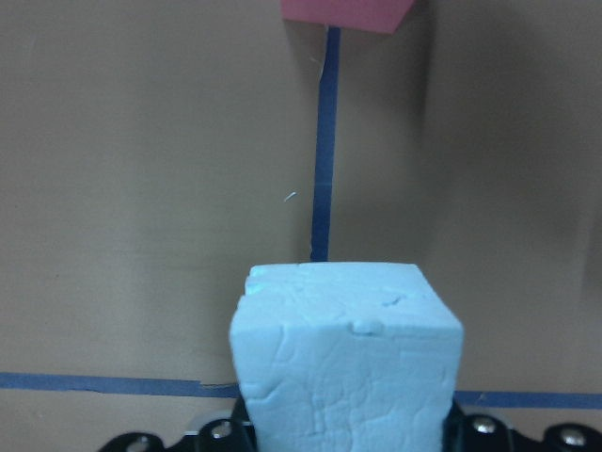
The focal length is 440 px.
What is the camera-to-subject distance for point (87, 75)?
0.231 metres

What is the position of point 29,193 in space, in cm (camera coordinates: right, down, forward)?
(-15.0, -1.9, 23.9)

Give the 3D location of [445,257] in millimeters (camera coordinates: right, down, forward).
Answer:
(80, 17, 246)

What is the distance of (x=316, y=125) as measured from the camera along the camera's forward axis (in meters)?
0.236

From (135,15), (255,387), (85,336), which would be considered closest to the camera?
(255,387)

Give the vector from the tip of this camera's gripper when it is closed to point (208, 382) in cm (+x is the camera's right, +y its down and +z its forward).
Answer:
(-6.8, 3.3, 9.4)

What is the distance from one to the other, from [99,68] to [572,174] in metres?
0.263

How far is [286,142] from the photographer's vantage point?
237 mm

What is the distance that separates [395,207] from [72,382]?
21.2 cm

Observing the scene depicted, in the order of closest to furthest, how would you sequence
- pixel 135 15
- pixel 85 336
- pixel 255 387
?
pixel 255 387
pixel 135 15
pixel 85 336

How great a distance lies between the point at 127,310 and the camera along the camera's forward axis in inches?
9.77

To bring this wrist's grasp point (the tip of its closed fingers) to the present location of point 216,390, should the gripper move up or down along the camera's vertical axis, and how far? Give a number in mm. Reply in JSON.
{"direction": "down", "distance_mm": 37}

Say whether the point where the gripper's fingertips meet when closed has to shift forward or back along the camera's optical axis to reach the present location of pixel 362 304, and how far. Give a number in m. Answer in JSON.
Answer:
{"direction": "back", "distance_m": 0.031}

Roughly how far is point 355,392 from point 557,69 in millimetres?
211

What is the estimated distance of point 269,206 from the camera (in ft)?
0.792

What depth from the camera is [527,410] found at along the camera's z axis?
25.9 centimetres

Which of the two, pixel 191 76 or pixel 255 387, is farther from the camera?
pixel 191 76

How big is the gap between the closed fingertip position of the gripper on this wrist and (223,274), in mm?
108

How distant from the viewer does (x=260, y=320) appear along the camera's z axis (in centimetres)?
12.1

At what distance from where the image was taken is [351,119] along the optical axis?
0.774 feet

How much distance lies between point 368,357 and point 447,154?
153 millimetres

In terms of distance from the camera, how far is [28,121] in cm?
23.4

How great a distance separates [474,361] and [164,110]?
225mm

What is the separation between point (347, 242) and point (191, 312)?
0.097 m

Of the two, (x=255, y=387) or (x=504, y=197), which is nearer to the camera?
(x=255, y=387)

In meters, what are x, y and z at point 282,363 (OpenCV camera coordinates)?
(-0.006, 0.037, 0.120)
